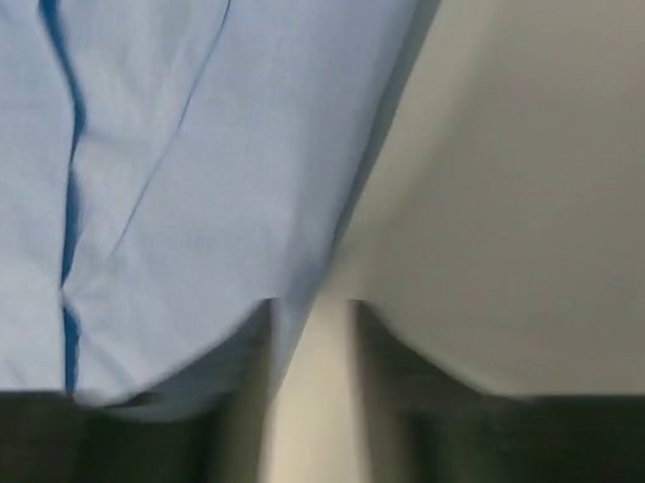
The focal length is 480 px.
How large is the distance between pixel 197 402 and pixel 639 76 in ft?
0.407

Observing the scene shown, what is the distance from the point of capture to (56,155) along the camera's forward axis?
0.207 m

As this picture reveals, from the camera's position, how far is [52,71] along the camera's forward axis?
19.8 centimetres

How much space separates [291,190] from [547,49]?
0.086 m

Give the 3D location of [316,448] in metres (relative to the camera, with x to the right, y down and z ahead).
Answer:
(-0.003, 0.082, 0.191)

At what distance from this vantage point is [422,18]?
0.137m

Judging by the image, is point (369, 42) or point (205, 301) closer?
point (369, 42)

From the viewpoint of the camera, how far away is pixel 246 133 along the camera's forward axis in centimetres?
16.8

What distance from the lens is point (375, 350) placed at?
101 mm

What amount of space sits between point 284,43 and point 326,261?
7.2cm

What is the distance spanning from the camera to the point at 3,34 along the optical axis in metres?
0.206

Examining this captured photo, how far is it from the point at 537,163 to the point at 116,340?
0.184m

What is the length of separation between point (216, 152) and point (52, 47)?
8.9 cm

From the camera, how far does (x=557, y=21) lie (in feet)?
0.401

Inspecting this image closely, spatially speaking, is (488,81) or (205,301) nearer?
(488,81)

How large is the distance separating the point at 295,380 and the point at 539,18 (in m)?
0.144

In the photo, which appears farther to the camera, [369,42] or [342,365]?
[342,365]

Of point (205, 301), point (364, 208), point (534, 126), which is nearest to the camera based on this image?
point (534, 126)

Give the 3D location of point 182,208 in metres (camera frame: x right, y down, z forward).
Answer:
(-0.054, -0.013, 0.187)

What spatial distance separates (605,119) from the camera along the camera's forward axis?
0.123 metres

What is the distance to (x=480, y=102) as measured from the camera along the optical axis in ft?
0.443

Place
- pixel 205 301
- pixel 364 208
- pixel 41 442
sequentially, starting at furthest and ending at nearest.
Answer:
pixel 205 301
pixel 364 208
pixel 41 442

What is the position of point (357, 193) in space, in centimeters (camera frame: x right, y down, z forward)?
(1.1, -1.6, 15.8)
